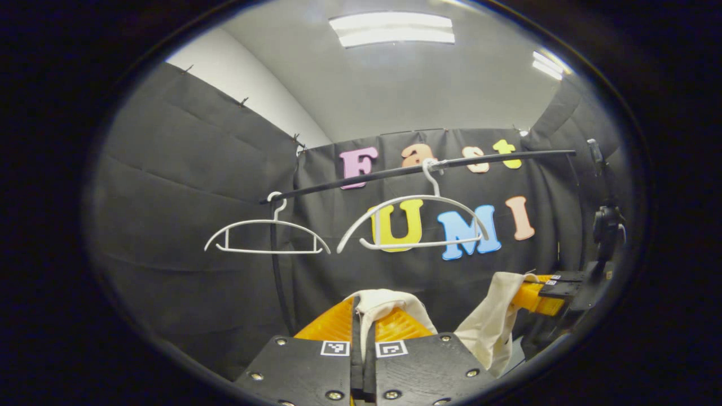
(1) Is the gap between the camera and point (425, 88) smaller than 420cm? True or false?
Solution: True
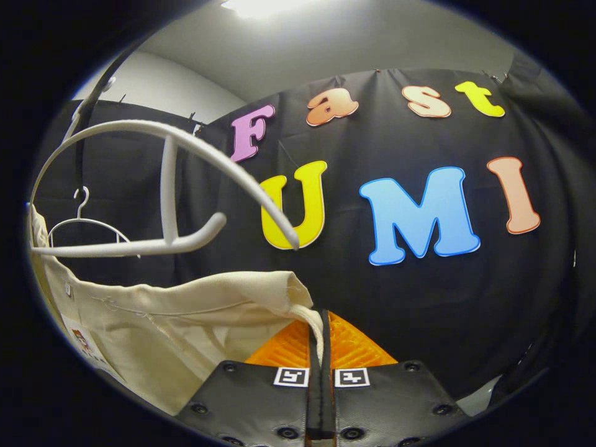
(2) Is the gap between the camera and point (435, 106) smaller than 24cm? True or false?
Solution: False
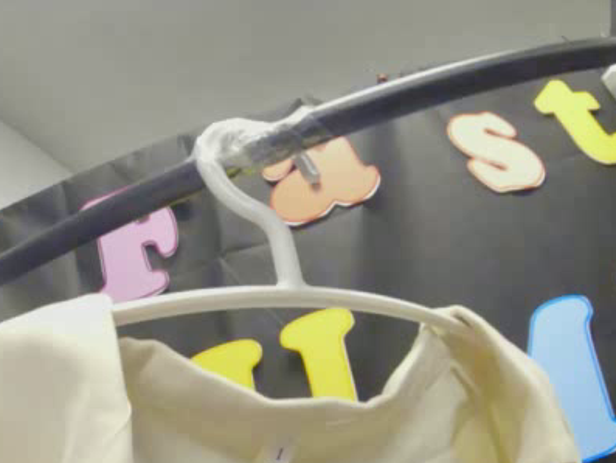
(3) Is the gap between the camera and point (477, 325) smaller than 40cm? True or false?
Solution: True
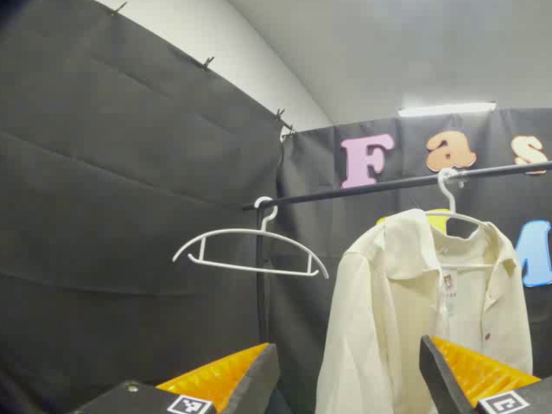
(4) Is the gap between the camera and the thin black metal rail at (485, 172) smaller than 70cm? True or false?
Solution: True
